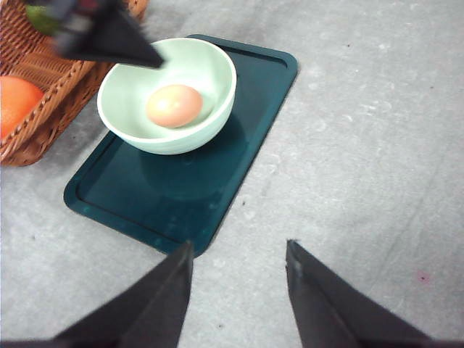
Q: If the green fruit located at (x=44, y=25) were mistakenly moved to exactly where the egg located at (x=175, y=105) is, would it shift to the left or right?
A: right
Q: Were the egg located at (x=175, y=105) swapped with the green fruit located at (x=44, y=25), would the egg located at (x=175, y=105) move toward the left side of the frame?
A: yes
